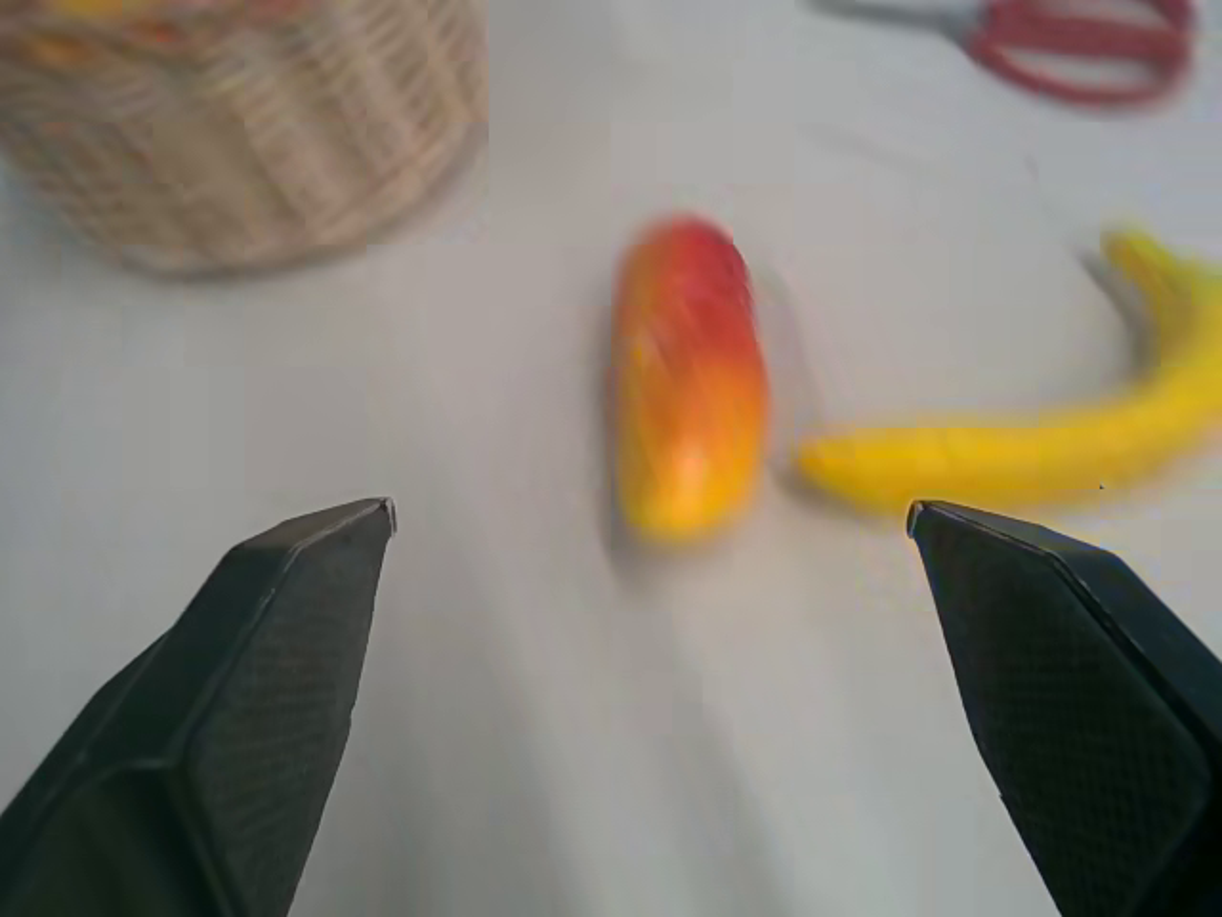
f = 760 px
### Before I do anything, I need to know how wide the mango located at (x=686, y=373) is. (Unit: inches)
1.9in

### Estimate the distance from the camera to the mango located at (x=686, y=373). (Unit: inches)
8.5in

